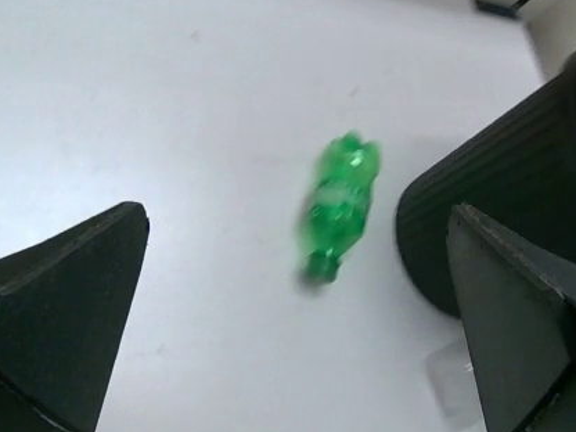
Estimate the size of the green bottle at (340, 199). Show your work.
Real span ≈ 16.2 cm
Endpoints: (320, 282), (356, 134)
Span in pixels = sqrt((356 - 320)^2 + (282 - 134)^2) = 152 px
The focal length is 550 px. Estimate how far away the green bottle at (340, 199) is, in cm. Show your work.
Distance = focal length * real span / span in pixels = 550 * 16.2 / 152 = 58.6 cm
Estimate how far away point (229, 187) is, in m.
0.546
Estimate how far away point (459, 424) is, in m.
0.565
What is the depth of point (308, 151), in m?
0.608
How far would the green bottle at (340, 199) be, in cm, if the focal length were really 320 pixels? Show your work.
Distance = focal length * real span / span in pixels = 320 * 16.2 / 152 = 34.1 cm
